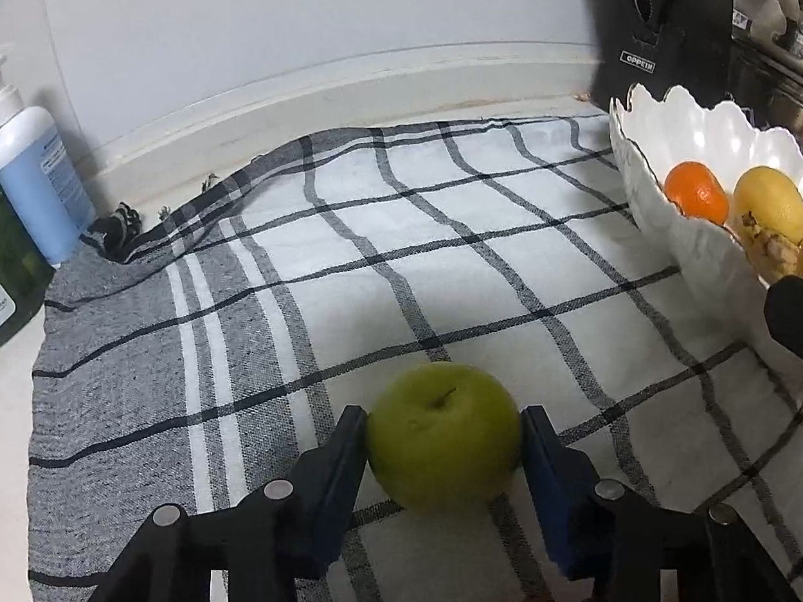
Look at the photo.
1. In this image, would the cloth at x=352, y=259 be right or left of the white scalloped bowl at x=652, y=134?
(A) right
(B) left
B
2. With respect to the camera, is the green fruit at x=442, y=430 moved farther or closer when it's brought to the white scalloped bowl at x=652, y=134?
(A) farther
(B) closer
A
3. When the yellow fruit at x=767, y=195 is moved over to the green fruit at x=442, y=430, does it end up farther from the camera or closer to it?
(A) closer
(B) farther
A
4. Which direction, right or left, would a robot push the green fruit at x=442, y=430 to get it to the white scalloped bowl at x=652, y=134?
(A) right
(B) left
A
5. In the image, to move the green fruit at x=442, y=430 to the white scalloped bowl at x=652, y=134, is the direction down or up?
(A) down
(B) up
B
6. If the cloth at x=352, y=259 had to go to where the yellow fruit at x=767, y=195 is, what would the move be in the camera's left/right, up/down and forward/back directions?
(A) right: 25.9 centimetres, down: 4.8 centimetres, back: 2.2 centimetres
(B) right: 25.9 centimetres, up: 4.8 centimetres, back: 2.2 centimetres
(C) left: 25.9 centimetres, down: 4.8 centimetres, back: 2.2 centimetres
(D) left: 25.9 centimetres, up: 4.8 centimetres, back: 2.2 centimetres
B
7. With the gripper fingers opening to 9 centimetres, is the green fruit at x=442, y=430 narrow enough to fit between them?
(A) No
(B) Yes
B
